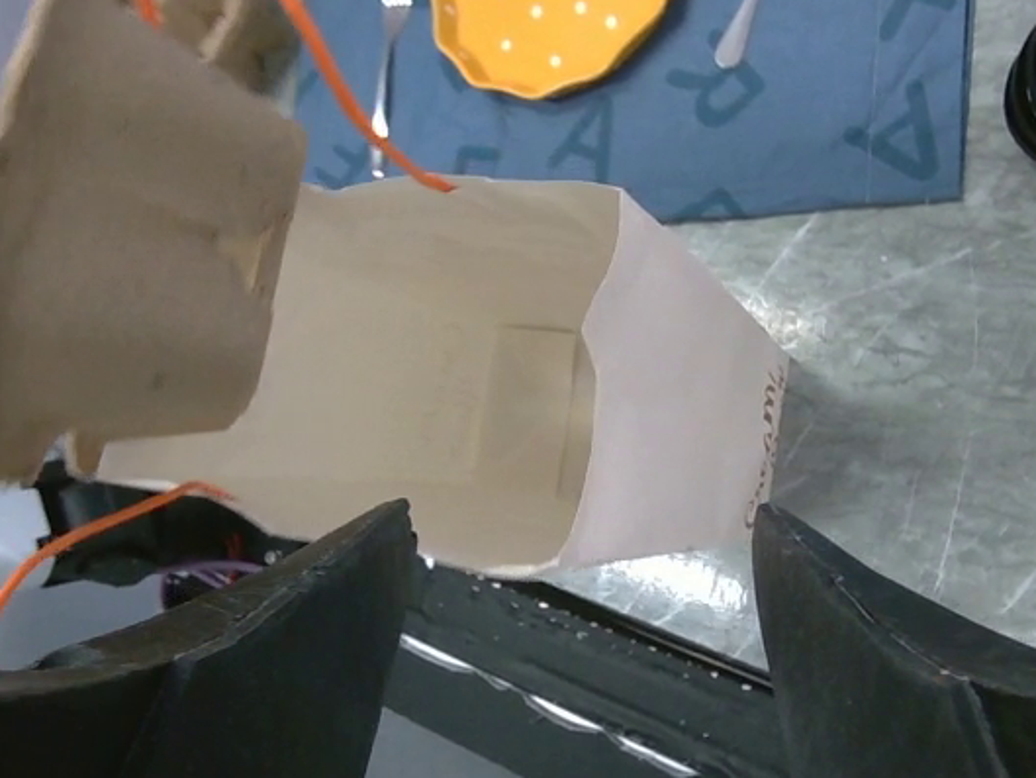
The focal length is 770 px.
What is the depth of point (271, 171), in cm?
15.4
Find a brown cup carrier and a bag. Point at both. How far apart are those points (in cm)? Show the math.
Brown cup carrier: at (136, 177), depth ≈ 13.5 cm
Bag: at (510, 355), depth ≈ 51.0 cm
Gap across the image ≈ 2.0 cm
Depth gap = 51.0 − 13.5 = 37.5 cm
Distance = √(gap across the image² + depth gap²) = √(2.0² + 37.5²) = 37.6 cm
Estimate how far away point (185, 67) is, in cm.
14.0
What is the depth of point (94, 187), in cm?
12.9
